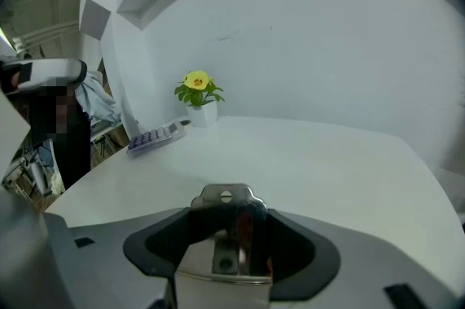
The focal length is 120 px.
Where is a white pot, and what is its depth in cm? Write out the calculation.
Position in the image: (203, 116)
Edges: (189, 118), (216, 113)
Size in the image = √((216 − 189)² + (118 − 113)²) = 27 px
True size ≈ 8.0 cm
Depth = focal length × true size / size in the image = 120 × 8.0 / 27 = 35.6 cm
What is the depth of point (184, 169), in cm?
20.2
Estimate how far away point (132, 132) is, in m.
0.734
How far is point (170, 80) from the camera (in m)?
0.579
